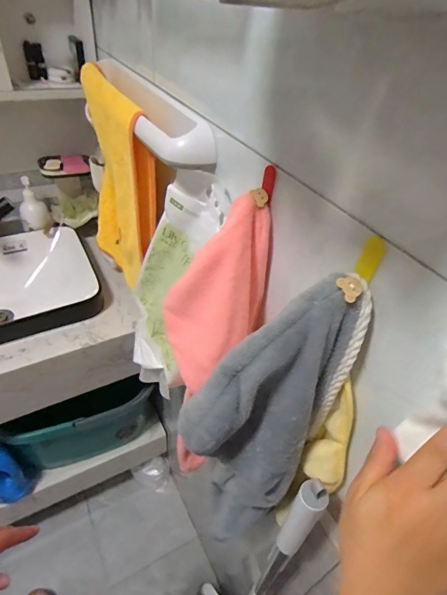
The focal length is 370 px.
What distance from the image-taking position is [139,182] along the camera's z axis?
573 mm

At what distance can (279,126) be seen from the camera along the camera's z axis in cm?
35.0

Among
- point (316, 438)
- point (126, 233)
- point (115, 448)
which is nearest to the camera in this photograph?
point (316, 438)

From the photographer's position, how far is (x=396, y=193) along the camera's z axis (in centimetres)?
25.3

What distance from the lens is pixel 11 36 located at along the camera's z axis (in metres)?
0.701

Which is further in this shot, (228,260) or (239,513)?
(239,513)

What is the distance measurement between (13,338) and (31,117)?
1.485 feet

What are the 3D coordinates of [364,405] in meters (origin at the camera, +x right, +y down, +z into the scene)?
(0.132, 0.102, 0.345)

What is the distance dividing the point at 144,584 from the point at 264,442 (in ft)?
3.162

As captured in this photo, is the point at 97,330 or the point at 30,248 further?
the point at 30,248

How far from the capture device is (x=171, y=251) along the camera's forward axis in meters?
0.580

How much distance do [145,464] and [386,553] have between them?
1035 mm

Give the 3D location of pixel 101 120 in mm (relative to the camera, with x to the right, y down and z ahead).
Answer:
(-209, -302, 628)

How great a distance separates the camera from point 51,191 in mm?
933

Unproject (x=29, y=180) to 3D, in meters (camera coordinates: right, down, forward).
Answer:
(-0.454, -0.273, 0.859)

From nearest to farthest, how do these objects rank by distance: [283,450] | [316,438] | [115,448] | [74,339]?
[283,450] → [316,438] → [74,339] → [115,448]

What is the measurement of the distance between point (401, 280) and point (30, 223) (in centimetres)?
89.0

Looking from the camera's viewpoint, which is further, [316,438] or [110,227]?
[110,227]

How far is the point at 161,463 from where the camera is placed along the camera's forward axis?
1190mm

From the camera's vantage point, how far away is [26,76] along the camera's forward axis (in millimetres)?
806

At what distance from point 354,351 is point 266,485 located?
185 millimetres

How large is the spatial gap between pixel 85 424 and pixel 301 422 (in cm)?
72.4

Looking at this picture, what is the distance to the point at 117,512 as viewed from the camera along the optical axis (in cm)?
112.2
